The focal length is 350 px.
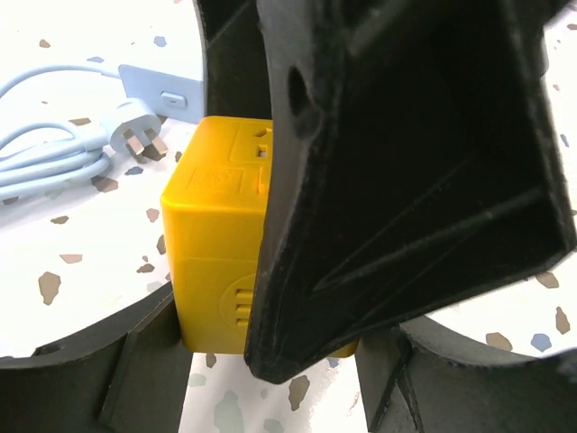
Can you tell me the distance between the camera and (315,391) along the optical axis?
2.38 inches

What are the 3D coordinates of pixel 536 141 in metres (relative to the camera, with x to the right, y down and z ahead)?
(0.034, -0.011, 0.049)

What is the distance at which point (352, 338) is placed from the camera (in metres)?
0.08

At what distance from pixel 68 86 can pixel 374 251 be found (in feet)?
0.99

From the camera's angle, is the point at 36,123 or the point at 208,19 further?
the point at 36,123

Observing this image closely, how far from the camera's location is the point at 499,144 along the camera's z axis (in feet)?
0.18

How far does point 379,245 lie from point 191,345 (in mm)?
44

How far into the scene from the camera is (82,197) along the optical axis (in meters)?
0.23

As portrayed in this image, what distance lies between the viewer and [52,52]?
28.3 cm

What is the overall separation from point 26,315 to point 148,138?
0.424 ft

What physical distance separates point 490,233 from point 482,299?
0.21 meters

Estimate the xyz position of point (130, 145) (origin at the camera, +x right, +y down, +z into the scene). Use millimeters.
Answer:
(-107, -48, 228)

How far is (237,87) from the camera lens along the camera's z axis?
0.13 metres

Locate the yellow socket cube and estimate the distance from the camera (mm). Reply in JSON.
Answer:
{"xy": [216, 244], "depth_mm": 87}

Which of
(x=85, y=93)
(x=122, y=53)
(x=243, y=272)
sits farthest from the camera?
(x=122, y=53)

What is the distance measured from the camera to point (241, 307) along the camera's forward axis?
0.341ft

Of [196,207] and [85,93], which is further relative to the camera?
[85,93]

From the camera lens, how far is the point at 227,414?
0.09 m
